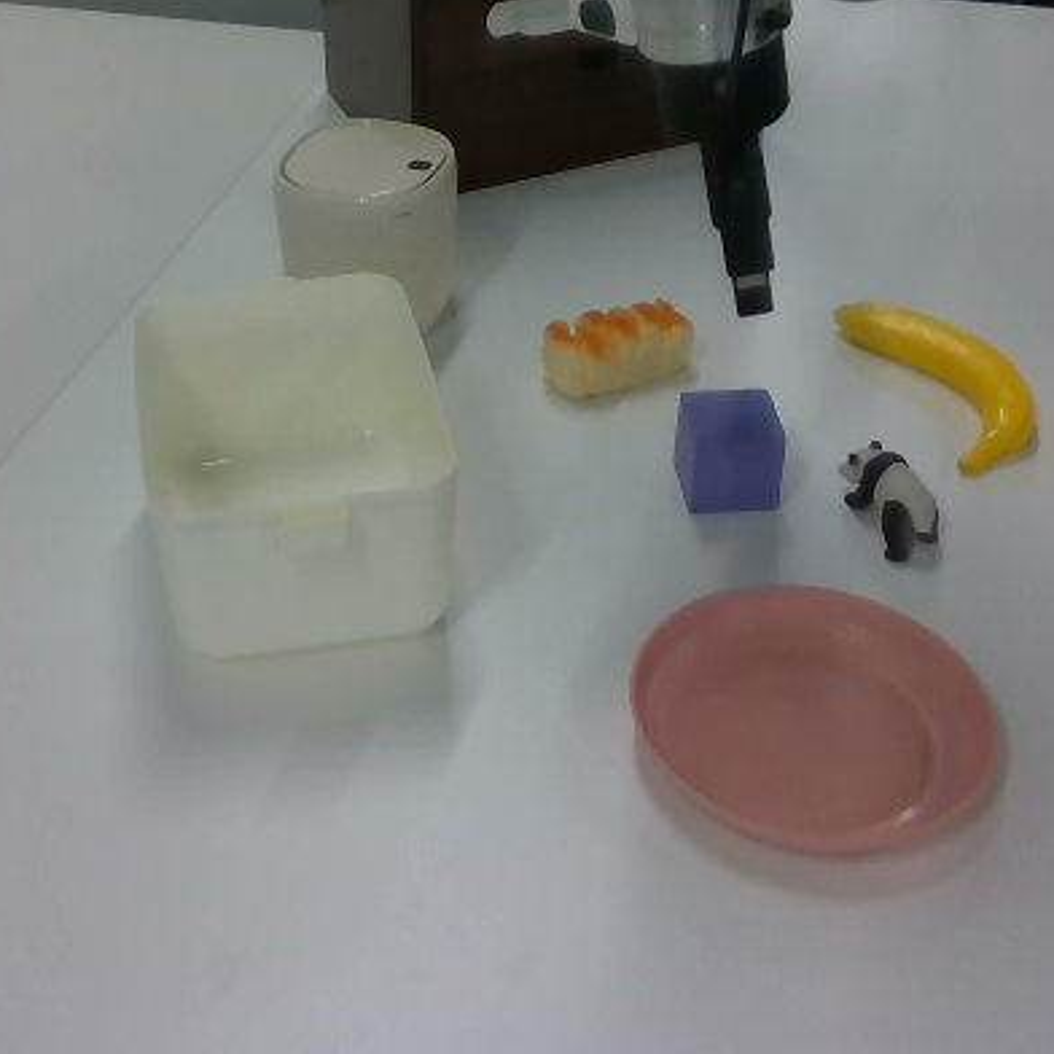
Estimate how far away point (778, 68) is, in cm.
93.5
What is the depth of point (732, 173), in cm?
95.1
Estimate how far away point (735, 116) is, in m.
0.94
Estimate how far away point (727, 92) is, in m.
0.93
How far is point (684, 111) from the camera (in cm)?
94.7
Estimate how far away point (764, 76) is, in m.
0.93
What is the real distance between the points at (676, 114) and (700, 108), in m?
0.02
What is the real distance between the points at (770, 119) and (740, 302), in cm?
11.5
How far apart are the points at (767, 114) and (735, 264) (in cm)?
8.8
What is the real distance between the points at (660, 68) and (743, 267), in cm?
12.5
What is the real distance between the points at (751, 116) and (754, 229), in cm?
6.4
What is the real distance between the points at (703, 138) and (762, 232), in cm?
6.5
